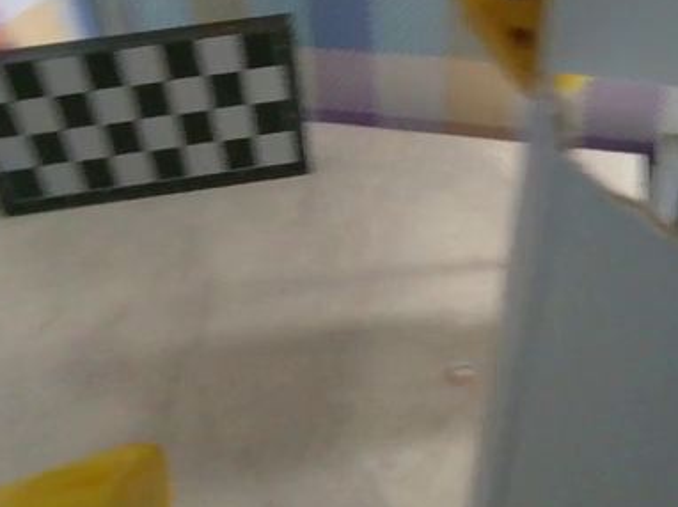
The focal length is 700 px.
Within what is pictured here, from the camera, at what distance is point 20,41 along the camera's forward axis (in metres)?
0.84

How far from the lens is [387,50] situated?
873 millimetres

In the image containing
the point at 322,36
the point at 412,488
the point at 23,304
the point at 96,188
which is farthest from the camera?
the point at 322,36

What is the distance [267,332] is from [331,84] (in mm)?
434

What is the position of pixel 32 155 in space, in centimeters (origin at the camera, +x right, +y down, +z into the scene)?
(-33.0, -10.7, 74.8)

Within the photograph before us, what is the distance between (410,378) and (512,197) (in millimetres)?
271

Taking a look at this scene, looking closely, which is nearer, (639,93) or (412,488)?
(412,488)

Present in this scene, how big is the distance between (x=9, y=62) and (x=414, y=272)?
450 mm

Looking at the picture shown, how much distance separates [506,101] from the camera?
860 mm

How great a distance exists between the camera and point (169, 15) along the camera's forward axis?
3.116ft

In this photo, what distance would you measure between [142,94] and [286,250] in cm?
22.4

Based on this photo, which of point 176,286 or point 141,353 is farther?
point 176,286

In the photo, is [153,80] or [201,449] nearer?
[201,449]

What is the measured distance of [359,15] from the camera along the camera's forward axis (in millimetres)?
855

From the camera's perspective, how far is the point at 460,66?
33.36 inches

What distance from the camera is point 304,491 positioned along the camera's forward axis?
0.50m

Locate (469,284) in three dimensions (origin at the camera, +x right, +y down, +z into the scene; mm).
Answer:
(121, 28, 647)

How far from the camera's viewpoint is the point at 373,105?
930 millimetres

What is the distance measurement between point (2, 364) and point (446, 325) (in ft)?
1.28

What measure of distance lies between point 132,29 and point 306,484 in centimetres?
73.1

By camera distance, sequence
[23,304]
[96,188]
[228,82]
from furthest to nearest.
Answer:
[96,188] → [228,82] → [23,304]

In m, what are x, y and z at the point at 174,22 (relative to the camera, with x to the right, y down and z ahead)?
(-0.228, -0.323, 0.955)

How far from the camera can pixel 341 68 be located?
2.987 feet
